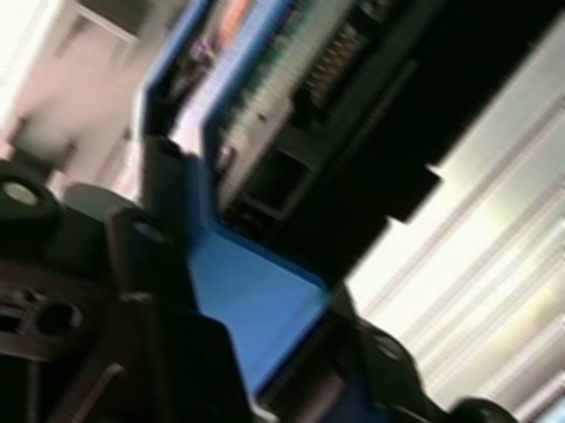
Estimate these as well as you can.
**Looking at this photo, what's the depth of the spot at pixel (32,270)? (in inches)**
4.0

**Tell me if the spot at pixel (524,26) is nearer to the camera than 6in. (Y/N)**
Y

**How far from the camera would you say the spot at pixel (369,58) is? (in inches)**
4.9

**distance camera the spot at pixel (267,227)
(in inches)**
5.2

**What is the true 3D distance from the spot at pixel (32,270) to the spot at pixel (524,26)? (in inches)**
3.1

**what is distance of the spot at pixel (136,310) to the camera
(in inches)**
3.7

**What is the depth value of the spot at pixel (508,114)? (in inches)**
20.2

